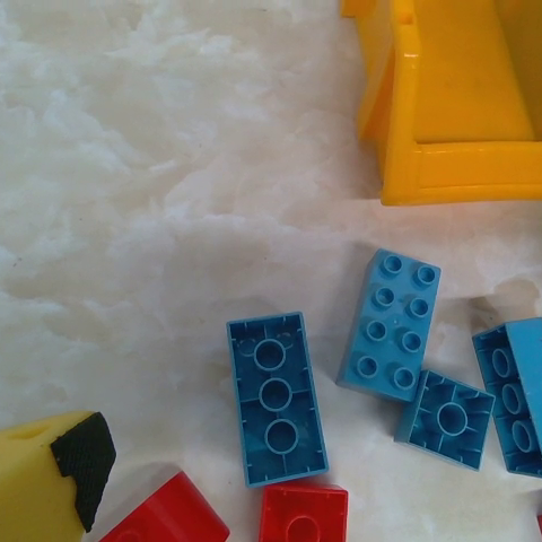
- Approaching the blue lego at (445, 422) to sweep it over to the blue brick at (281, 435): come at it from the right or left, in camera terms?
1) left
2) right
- 2)
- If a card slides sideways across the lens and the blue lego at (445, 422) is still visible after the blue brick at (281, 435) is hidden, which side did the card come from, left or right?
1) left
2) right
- 1)
